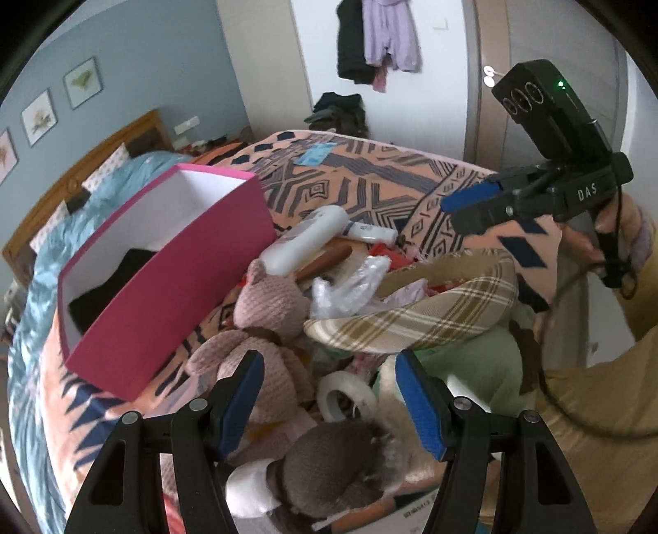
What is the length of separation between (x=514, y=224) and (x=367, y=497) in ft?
1.26

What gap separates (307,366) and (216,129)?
2.31 m

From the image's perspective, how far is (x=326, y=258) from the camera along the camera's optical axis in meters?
0.25

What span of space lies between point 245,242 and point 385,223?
0.18 metres

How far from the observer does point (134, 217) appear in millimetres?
311

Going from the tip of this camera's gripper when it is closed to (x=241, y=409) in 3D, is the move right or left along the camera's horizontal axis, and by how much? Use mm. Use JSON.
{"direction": "left", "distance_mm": 32}

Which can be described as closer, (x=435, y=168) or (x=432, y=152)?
(x=435, y=168)

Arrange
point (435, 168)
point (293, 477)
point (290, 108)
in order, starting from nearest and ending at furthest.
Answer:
point (293, 477), point (435, 168), point (290, 108)

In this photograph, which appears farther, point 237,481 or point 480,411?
point 237,481

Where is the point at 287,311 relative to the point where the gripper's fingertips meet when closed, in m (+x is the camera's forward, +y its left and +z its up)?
(0.049, 0.030, 0.020)

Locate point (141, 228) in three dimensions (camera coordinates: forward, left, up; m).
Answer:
(0.330, 0.315, 0.105)

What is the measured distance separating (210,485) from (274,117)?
2304mm

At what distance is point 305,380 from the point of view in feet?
0.59

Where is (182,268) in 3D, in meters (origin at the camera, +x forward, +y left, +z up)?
(0.216, 0.142, 0.022)

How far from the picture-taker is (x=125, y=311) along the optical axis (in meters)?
0.17

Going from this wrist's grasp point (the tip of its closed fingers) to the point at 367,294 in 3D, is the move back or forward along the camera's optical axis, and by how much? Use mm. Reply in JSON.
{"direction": "forward", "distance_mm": 28}

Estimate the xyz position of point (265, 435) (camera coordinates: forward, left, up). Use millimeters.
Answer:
(171, 51, -113)

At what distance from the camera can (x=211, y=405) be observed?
0.236 feet

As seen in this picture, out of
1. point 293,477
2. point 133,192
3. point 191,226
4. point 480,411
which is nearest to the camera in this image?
point 480,411

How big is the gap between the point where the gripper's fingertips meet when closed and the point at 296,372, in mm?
60

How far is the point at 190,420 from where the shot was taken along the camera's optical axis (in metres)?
0.06

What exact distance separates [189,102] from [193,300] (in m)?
2.15

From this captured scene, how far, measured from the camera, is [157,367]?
22.6 centimetres

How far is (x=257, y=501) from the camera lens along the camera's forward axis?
0.10 meters

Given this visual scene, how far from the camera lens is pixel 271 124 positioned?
180.6 cm

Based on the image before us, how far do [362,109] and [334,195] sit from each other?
54.03 inches
